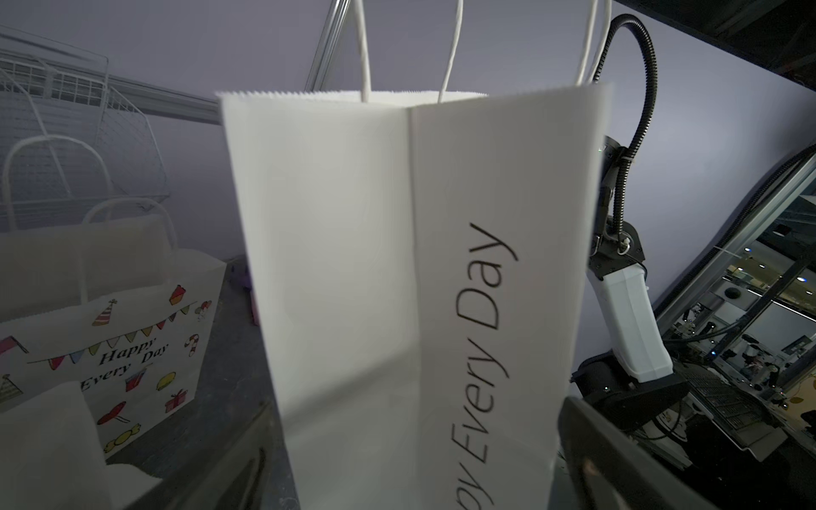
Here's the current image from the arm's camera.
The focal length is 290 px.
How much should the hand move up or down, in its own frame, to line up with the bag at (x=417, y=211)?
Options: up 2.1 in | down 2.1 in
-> up 2.1 in
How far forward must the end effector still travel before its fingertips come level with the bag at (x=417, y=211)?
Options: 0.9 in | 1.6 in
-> 1.6 in
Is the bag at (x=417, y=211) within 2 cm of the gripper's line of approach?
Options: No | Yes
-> No
